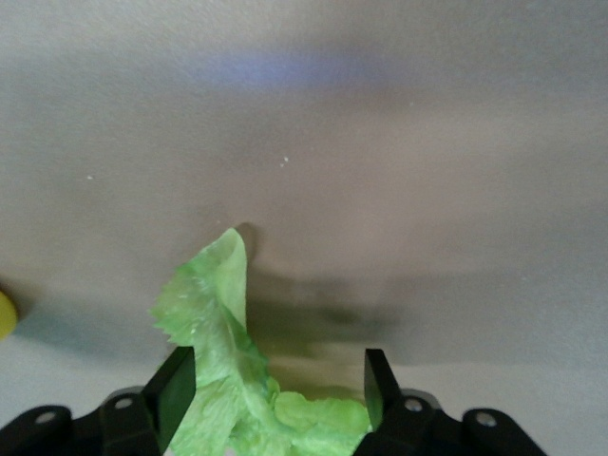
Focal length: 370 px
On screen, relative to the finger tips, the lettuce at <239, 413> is lower.
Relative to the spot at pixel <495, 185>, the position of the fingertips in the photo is lower.
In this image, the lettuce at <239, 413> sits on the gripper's left.
